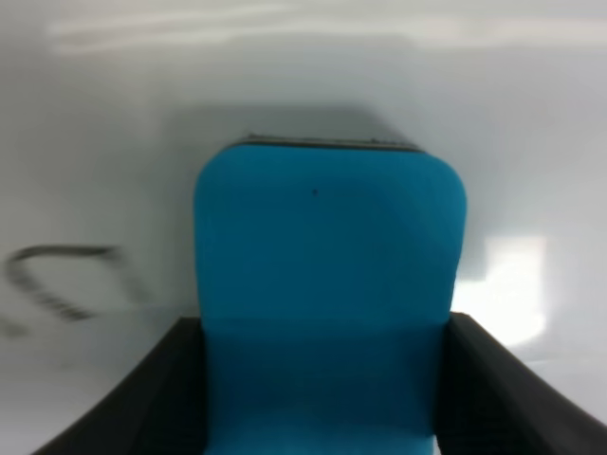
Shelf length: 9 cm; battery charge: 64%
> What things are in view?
There is a blue rounded block, two dark gripper fingers, a shiny pale surface and a dark curved line.
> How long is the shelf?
9 cm
> From this vantage point, how far off is the eraser at pixel (327, 285)? Reply in plain English.
Its depth is about 11.3 centimetres.
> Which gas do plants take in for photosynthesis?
Carbon dioxide
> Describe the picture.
A blurry close-up shows a blue block-like object with rounded corners between two dark gripper fingers, above a shiny pale surface.
> how about the spot at pixel (193, 370), is it farther than 20 centimetres from the camera
no
